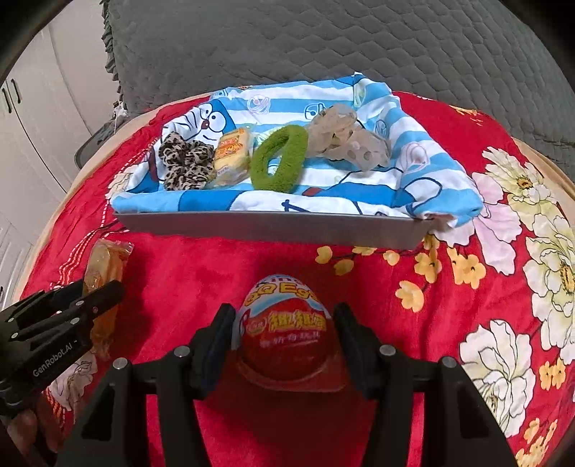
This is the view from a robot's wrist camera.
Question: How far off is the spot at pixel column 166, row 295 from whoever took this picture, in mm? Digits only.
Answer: 162

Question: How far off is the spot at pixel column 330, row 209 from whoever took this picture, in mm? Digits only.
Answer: 145

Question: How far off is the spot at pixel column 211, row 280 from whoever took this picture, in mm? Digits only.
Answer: 165

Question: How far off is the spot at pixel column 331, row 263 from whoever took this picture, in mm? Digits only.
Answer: 161

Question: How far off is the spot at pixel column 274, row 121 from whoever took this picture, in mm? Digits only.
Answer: 281

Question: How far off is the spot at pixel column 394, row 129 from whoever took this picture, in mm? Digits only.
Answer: 179

